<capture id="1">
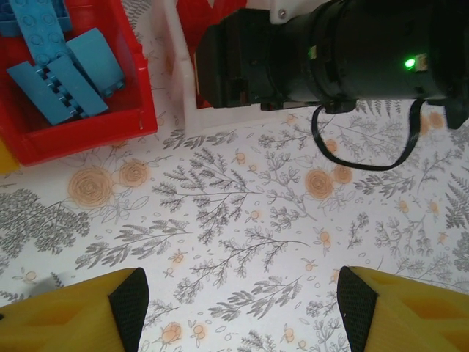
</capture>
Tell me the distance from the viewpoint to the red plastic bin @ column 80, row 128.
24.6 centimeters.
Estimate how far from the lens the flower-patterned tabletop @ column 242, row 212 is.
32.2 centimeters.
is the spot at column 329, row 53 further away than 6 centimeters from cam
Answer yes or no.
Yes.
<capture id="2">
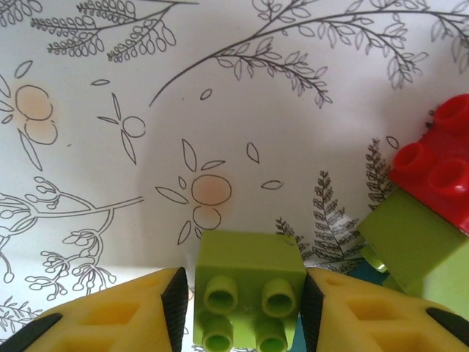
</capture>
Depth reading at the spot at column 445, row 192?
6.6 centimeters.
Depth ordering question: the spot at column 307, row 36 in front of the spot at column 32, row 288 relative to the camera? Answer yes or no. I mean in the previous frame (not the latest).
Yes.
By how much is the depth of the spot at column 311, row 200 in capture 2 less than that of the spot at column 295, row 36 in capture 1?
7.6 centimeters.
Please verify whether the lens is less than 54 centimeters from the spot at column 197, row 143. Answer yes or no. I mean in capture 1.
Yes.
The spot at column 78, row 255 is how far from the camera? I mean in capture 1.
26.3 centimeters.
